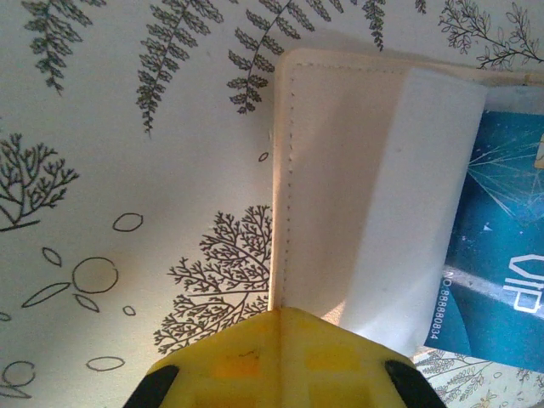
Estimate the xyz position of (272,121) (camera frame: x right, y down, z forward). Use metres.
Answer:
(-0.001, -0.021, 0.084)

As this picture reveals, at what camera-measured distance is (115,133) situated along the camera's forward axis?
7.0 centimetres

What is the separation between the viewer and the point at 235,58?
77mm

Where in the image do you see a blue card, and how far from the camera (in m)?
[501, 246], 0.108 m

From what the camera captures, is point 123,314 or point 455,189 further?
point 455,189

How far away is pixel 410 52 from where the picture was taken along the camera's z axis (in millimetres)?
99

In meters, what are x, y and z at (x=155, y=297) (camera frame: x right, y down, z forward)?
(-0.029, 0.023, 0.080)

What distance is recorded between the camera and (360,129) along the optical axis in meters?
0.093

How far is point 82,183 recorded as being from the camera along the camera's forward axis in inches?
2.71

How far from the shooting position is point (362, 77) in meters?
0.091

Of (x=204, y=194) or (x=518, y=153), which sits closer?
(x=204, y=194)

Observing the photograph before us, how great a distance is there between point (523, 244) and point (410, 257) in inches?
1.42

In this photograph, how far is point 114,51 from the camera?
6.7 cm

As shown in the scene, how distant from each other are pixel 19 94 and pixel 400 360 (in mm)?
88

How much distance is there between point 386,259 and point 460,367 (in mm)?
82

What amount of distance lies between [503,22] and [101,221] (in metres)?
0.140

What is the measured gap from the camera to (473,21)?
107mm
